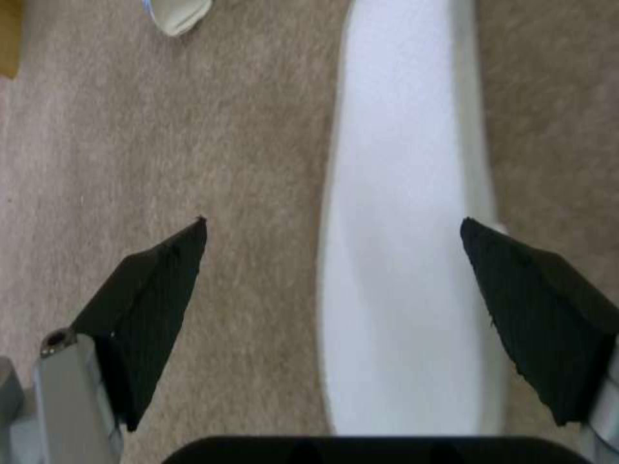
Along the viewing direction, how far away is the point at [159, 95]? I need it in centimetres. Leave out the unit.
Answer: 32.5
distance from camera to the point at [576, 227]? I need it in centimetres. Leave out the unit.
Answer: 14.2
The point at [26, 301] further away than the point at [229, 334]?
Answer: yes
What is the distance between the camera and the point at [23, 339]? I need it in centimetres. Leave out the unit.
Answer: 41.2
